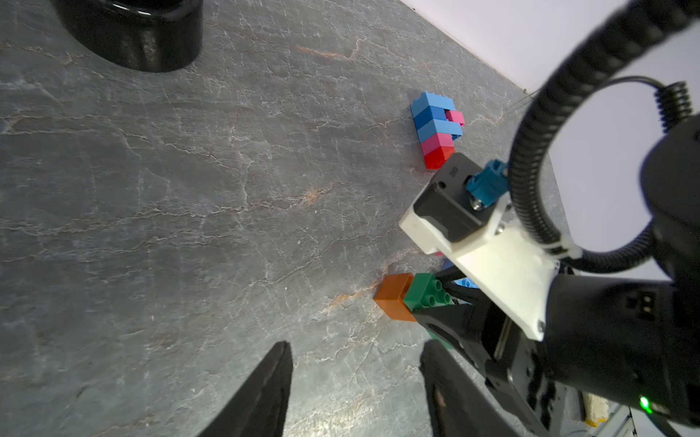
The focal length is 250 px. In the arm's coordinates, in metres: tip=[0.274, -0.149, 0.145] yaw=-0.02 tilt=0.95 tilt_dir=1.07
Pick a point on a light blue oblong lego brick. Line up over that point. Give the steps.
Light blue oblong lego brick: pixel (436, 126)
Where the gripper would land: (264, 330)
Error right in the picture ≈ 0.193 m
Error up in the picture ≈ 0.239 m
Picture right, in the arm's axes = (cos(yaw), sin(yaw)) = (cos(-0.02), sin(-0.02)) = (1.000, -0.020)
Picture up, in the arm's axes = (-sin(yaw), cos(yaw)) = (0.020, 1.000)
Move = error right × picture right + error up × picture up = 0.193 × (1.000, -0.020) + 0.239 × (0.020, 1.000) = (0.198, 0.235) m
Target = tip + move = (0.274, -0.149) + (0.198, 0.235) = (0.472, 0.086) m
Length of the move = √(0.198² + 0.235²) = 0.307 m
Lined up to begin with (within 0.02 m)? 0.307 ≥ 0.02, so no
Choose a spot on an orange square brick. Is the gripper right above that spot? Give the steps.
Orange square brick: pixel (390, 296)
Where the gripper would land: (264, 330)
Error right in the picture ≈ 0.107 m
Error up in the picture ≈ 0.026 m
Picture right, in the arm's axes = (cos(yaw), sin(yaw)) = (cos(-0.02), sin(-0.02)) = (1.000, -0.020)
Picture up, in the arm's axes = (-sin(yaw), cos(yaw)) = (0.020, 1.000)
Move = error right × picture right + error up × picture up = 0.107 × (1.000, -0.020) + 0.026 × (0.020, 1.000) = (0.108, 0.024) m
Target = tip + move = (0.274, -0.149) + (0.108, 0.024) = (0.382, -0.125) m
Length of the move = √(0.108² + 0.024²) = 0.111 m
Lined up (within 0.02 m)? 0.111 ≥ 0.02, so no
